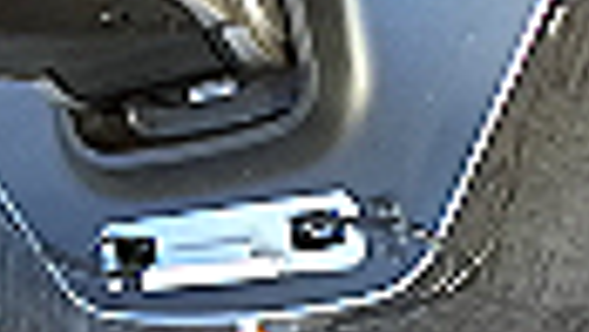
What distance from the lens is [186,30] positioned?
33.9 centimetres

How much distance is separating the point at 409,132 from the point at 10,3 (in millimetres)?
259

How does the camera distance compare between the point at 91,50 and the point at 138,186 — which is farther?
the point at 138,186

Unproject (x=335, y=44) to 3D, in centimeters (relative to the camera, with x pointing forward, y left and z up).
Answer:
(40.5, -2.7, 8.3)

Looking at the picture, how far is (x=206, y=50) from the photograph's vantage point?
1.245ft

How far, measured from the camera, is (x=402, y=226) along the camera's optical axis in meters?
0.41

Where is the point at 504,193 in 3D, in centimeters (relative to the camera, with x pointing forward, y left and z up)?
(65.9, -23.1, -3.0)

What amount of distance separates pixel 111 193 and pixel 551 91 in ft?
1.50

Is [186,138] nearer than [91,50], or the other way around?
[91,50]

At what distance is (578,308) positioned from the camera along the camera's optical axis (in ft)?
2.13

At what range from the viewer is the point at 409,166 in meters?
0.41

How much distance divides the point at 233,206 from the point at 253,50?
125mm

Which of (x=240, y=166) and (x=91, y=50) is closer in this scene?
(x=91, y=50)

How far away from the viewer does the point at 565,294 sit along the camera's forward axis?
653mm

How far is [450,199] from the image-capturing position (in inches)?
15.65

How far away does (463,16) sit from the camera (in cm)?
38.3

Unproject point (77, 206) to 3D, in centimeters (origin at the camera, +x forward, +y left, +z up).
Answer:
(49.6, 18.4, -3.5)

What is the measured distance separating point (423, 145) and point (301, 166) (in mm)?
86

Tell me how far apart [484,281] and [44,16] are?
57.8cm

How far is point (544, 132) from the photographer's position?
2.086ft

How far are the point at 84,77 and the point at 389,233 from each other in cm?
23.9
